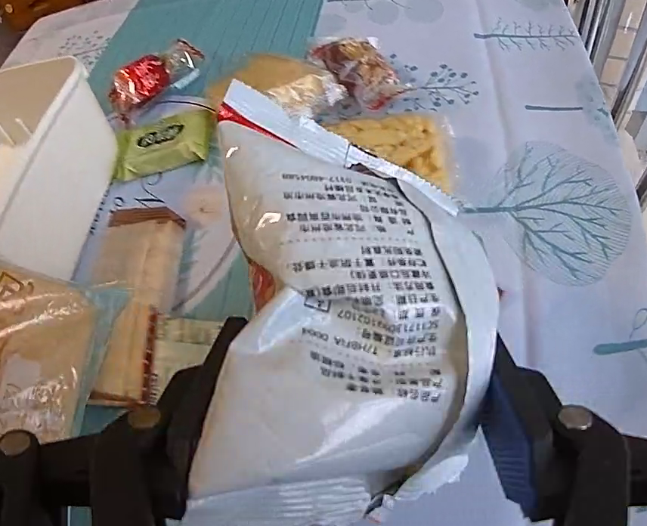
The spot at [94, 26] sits 17 inches from the camera.
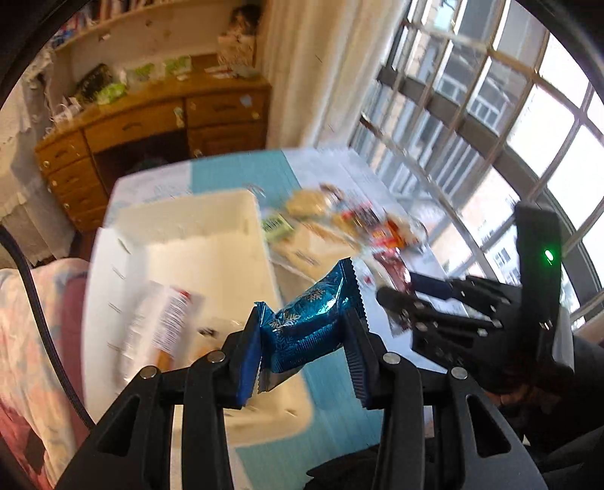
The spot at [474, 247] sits 16 inches from the camera.
